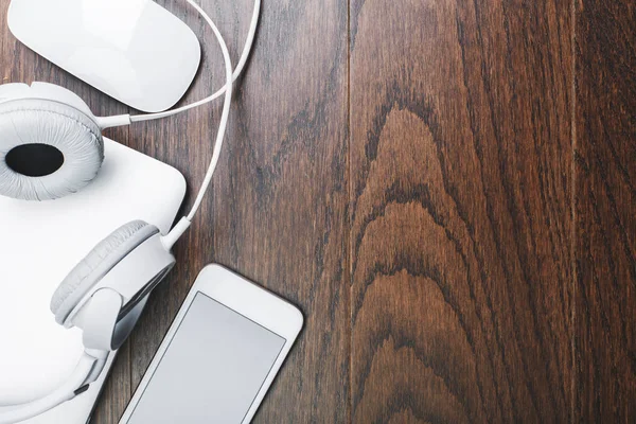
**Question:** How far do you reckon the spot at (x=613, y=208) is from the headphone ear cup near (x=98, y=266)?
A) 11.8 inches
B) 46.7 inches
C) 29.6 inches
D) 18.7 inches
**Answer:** A

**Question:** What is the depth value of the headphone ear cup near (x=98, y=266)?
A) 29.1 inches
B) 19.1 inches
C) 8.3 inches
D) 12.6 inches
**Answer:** D

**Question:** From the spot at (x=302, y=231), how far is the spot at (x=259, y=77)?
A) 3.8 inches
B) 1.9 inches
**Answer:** A

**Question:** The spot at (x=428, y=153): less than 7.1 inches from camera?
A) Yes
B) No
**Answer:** B

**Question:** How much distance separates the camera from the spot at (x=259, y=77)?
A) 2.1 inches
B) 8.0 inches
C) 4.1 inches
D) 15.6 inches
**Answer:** D

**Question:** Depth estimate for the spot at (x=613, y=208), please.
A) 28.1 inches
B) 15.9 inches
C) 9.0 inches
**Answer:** B

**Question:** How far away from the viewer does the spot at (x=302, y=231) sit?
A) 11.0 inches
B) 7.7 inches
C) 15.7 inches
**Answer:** C

